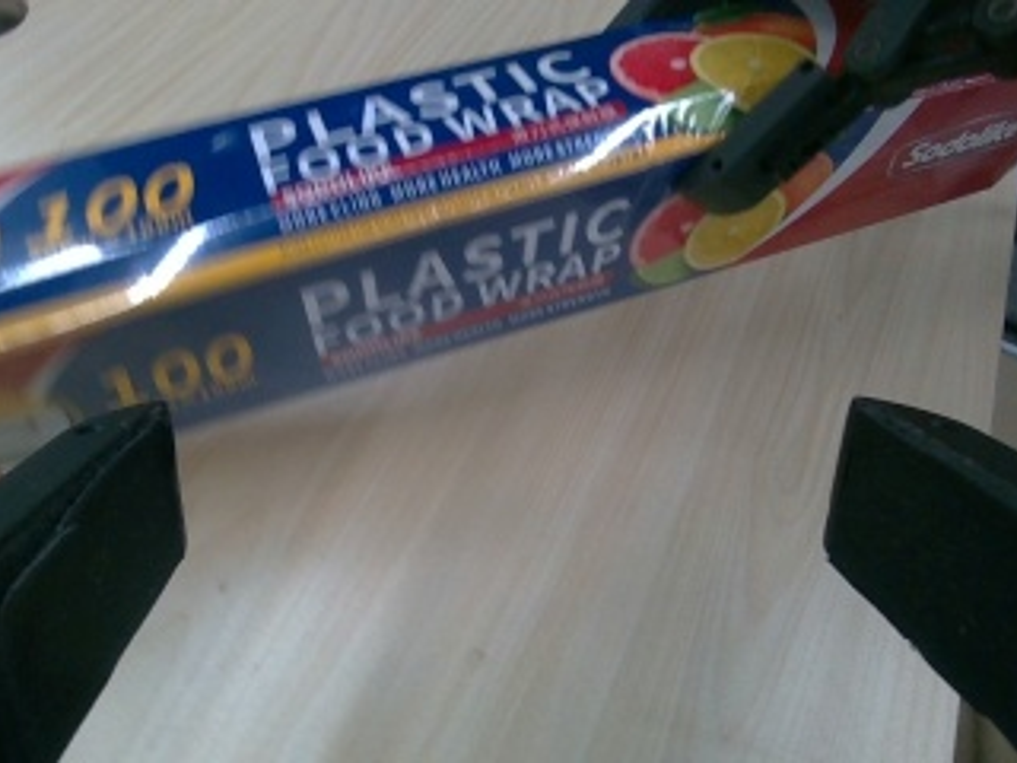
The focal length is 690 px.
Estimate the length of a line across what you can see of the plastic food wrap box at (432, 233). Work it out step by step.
Real size ≈ 6.9 cm
Edge pixels: (399, 82), (458, 346)
Apparent size = √((458 − 399)² + (346 − 82)²) = 271 px
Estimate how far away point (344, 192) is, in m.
0.15
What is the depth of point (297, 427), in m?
0.25
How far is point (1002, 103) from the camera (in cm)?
19.7
